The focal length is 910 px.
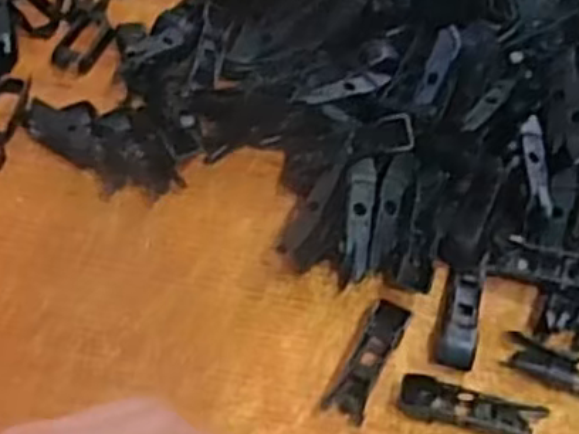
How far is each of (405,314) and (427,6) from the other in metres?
0.195

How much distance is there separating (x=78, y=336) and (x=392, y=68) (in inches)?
9.20

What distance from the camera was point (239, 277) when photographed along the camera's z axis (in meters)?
0.470

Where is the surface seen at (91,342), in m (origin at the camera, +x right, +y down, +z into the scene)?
(-0.096, 0.061, 0.436)

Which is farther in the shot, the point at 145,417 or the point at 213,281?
the point at 213,281

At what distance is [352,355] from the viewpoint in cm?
44.3

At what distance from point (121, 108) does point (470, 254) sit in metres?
0.215

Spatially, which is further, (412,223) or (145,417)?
(412,223)

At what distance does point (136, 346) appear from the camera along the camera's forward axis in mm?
439

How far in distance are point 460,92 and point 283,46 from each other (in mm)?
111

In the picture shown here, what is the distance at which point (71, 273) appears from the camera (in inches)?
18.15

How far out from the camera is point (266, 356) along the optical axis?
1.449ft

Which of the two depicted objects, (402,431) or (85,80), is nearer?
(402,431)

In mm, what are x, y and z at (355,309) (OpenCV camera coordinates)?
(33, 47, 461)

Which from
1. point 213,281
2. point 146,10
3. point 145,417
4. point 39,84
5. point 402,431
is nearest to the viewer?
point 145,417

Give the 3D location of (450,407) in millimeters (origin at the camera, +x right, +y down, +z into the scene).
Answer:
(75, 89, 426)

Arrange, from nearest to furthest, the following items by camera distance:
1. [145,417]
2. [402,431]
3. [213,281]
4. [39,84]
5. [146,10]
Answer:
[145,417], [402,431], [213,281], [39,84], [146,10]

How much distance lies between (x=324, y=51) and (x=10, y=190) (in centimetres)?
19.9

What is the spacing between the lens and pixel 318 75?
20.94 inches

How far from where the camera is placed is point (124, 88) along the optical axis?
0.546 m

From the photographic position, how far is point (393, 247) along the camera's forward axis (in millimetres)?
460

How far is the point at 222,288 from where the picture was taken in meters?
0.464

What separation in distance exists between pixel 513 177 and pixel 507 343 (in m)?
0.090
